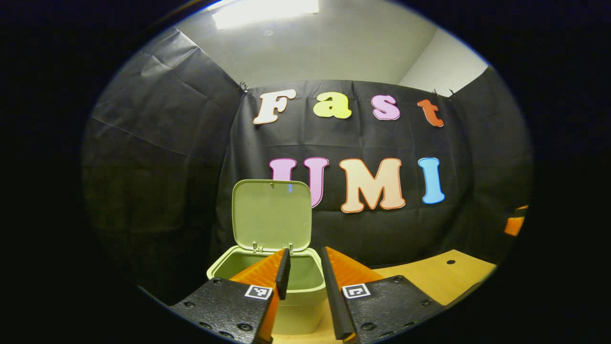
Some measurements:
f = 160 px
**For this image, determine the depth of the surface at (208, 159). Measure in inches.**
29.6 inches

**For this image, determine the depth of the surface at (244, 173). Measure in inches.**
33.5 inches

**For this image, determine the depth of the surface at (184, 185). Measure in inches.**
22.8 inches

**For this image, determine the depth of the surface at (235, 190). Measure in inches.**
12.8 inches

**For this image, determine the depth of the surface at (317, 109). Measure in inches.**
33.7 inches

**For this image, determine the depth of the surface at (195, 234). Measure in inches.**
24.2 inches

